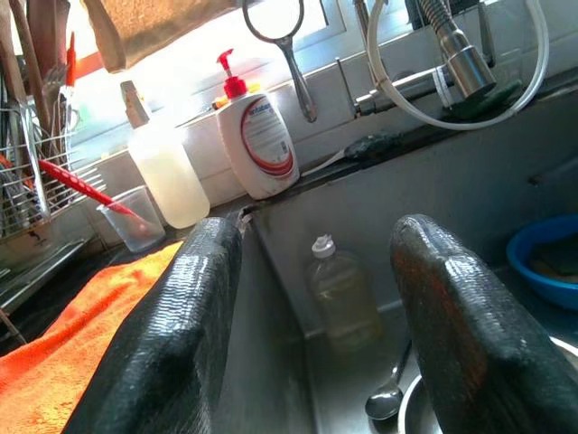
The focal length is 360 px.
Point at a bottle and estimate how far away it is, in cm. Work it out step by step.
Position in the image: (341, 295)
Edge pixels: (316, 301), (366, 281)
Size in pixels = √((366 − 316)² + (301 − 281)²) = 54 px
True size ≈ 7.4 cm
Distance = focal length × true size / size in pixels = 360 × 7.4 / 54 = 49.3 cm
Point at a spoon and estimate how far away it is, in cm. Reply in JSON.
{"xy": [387, 394], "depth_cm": 40.0}
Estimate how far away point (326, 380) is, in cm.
46.2
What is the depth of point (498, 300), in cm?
6.1
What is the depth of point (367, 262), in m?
0.512
